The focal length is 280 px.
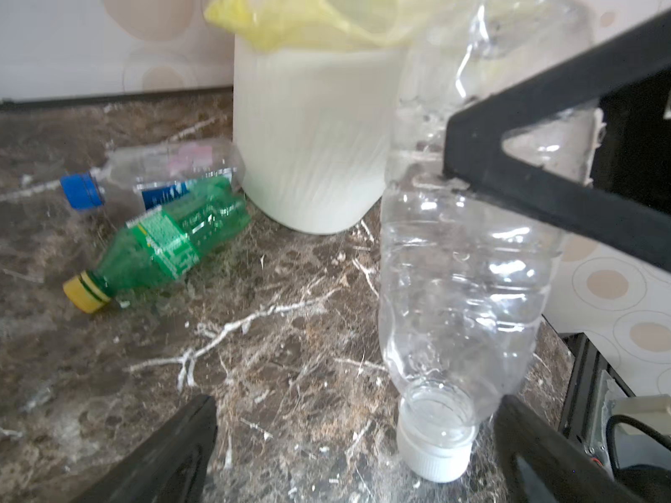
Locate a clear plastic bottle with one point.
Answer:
(461, 283)

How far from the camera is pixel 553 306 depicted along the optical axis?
57.0cm

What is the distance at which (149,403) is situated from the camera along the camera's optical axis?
256 millimetres

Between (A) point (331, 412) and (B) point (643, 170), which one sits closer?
(B) point (643, 170)

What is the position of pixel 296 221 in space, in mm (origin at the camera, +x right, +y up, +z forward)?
(-50, 37, 376)

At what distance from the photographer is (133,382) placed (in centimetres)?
25.9

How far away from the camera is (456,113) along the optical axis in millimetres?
76

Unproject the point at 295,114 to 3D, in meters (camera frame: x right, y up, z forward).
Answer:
(-0.035, 0.114, 0.255)

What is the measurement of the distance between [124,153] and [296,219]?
18.3cm

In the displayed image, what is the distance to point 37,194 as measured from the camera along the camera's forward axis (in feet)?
0.98

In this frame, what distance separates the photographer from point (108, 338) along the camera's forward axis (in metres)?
0.27

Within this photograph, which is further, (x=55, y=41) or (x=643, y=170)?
(x=55, y=41)

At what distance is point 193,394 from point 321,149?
0.801ft

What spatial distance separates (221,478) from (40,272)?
9.23 inches

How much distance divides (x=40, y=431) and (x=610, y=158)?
1.255 ft

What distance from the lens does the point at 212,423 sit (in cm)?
9.6

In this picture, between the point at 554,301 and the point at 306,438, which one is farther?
the point at 554,301

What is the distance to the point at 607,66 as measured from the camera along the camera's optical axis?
0.06 m
